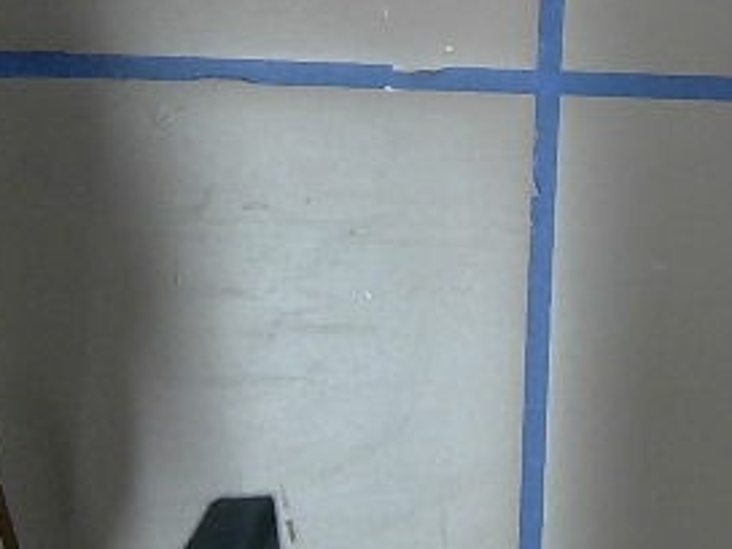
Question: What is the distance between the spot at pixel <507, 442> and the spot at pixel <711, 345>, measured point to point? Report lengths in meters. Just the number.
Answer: 0.09

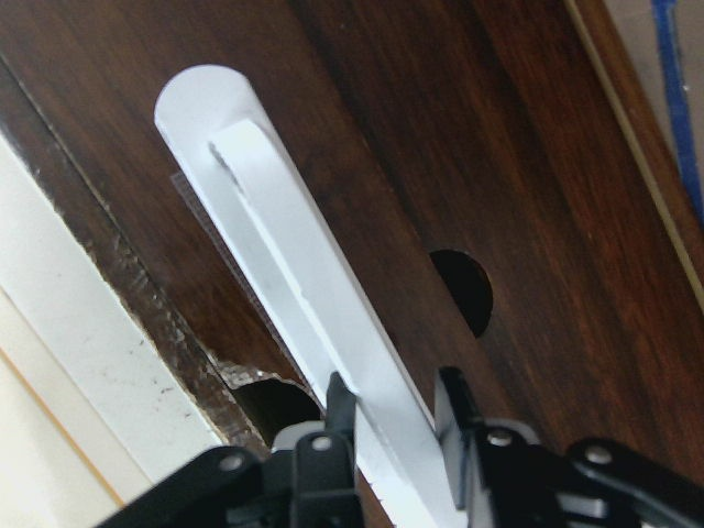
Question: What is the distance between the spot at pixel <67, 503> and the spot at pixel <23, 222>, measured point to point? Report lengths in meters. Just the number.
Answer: 0.09

